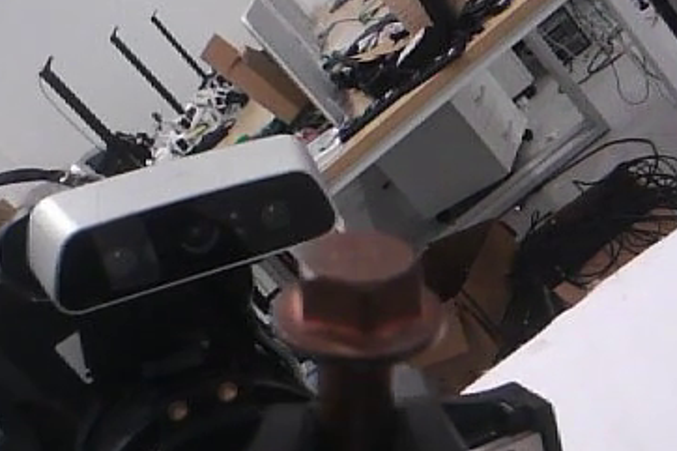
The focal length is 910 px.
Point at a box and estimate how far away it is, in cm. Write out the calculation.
Pixel: (247, 68)
Opposite edges: (211, 38), (302, 110)
Size in pixels = √((302 - 211)² + (110 - 38)²) = 116 px
Actual size ≈ 28.4 cm
Distance = focal length × actual size / size in pixels = 910 × 28.4 / 116 = 222.8 cm
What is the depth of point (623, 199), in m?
2.09
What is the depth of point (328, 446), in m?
0.10
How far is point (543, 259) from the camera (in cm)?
217.8
